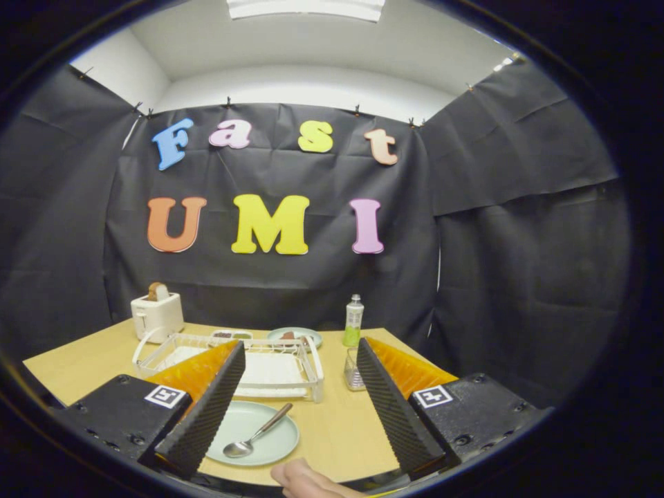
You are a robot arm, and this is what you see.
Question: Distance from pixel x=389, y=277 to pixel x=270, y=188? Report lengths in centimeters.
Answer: The distance is about 75.7 cm.

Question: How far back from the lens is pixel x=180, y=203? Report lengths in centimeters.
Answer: Roughly 86.6 cm from the viewpoint.

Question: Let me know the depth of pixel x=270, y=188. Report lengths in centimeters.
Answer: Approximately 98.4 cm.

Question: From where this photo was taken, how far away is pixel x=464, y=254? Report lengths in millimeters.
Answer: Pixel x=464, y=254 sits about 945 mm away.

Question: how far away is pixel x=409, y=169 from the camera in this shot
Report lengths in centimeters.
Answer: Roughly 114.5 cm from the viewpoint.

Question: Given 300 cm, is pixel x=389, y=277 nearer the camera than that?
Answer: yes

